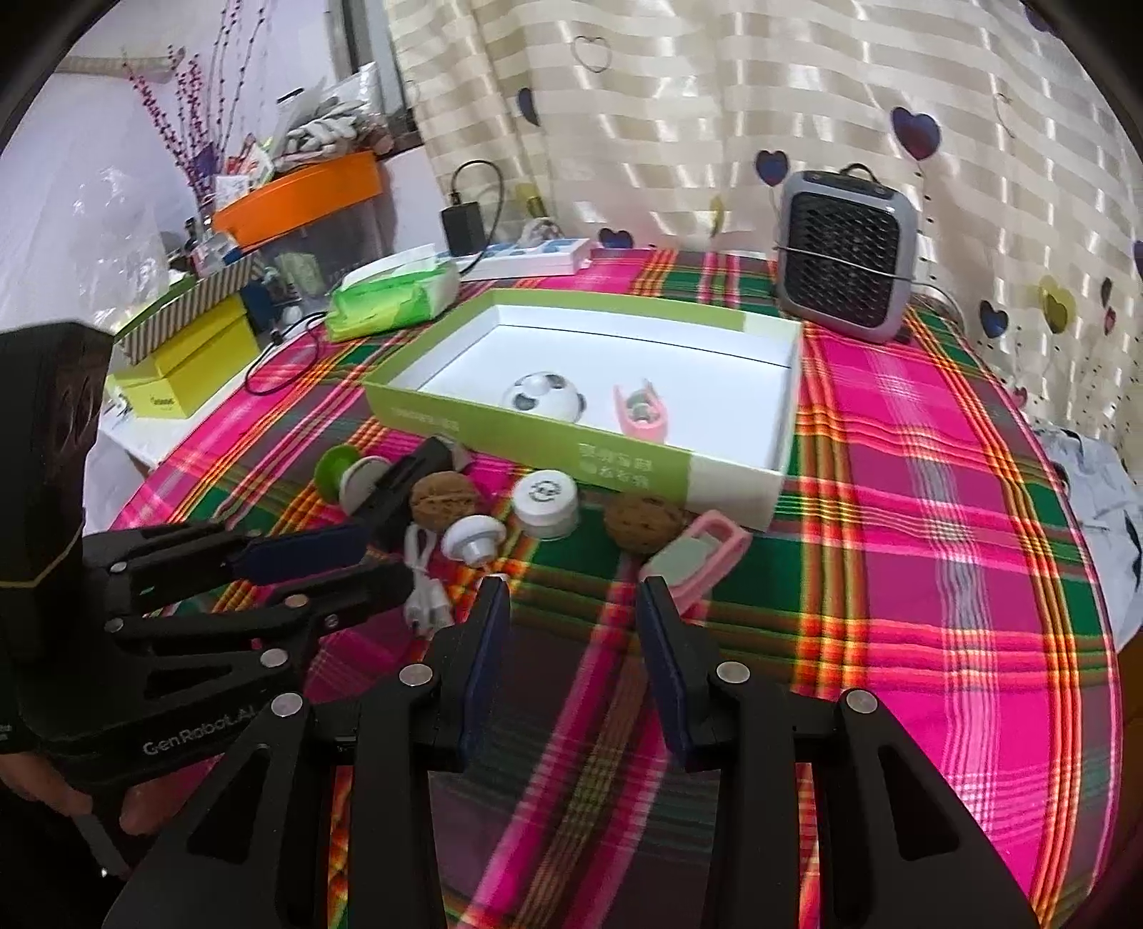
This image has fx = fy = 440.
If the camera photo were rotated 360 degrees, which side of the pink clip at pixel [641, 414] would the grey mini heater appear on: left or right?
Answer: Right
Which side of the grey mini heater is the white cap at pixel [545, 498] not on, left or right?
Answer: Right
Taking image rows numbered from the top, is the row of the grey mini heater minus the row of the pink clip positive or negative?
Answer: Negative
